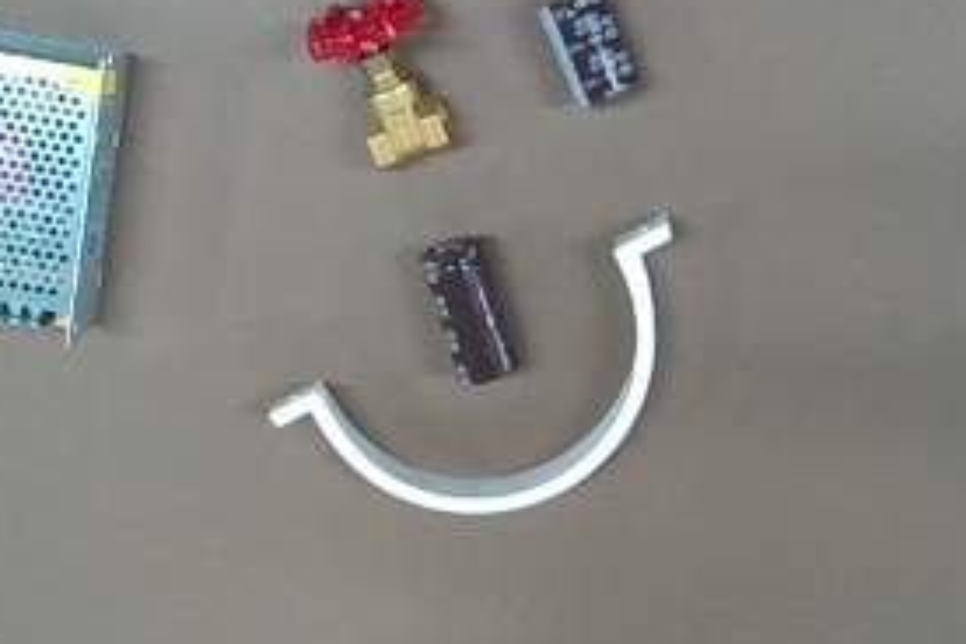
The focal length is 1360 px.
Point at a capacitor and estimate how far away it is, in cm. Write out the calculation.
Location: (470, 306)
Opposite edges: (451, 239), (487, 381)
Size in the image = √((487 - 451)² + (381 - 239)²) = 146 px
Physical size ≈ 6.5 cm
Depth = focal length · physical size / size in the image = 1360 · 6.5 / 146 = 60.5 cm
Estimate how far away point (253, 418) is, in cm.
64.1
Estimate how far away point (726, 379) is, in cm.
62.5
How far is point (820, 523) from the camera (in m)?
0.634
